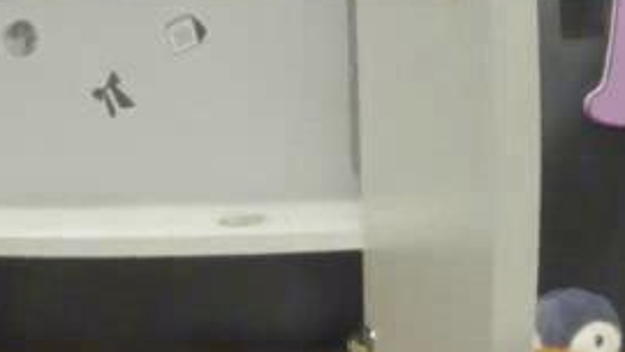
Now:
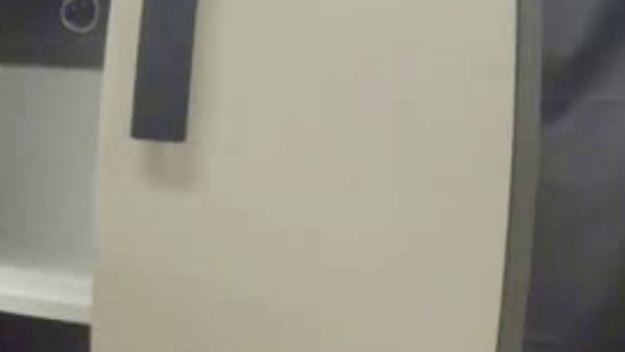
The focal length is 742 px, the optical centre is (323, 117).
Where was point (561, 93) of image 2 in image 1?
out of view
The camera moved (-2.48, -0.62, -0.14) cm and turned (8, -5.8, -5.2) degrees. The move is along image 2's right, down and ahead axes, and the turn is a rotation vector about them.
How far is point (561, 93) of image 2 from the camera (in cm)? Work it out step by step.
In image 1: out of view, so can't triangulate
Estimated depth ≈ 103.1 cm
